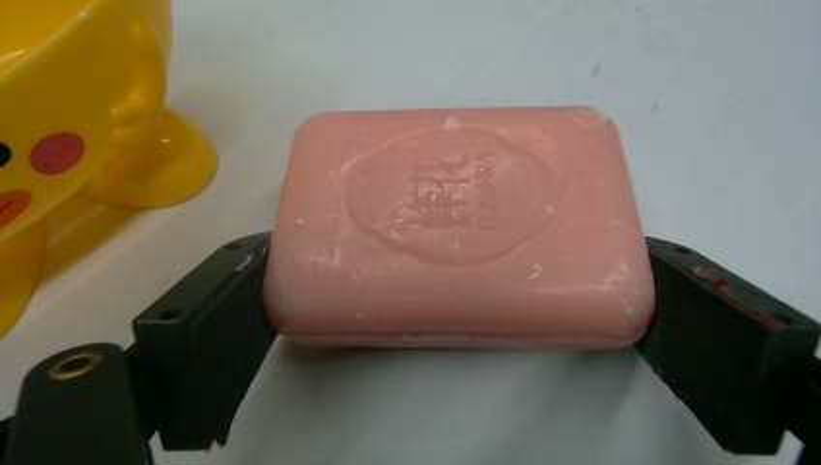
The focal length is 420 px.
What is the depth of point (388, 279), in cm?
7.6
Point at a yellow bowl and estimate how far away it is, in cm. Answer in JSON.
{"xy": [78, 117], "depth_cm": 8.1}
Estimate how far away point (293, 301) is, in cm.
7.7
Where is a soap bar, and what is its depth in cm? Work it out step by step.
Position in the image: (456, 227)
Edges: (273, 227), (639, 227)
Span in pixels = 639 - 273 = 366 px
Real span: about 7.0 cm
Depth = focal length * real span / span in pixels = 420 * 7.0 / 366 = 8.0 cm
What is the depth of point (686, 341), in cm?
7.2
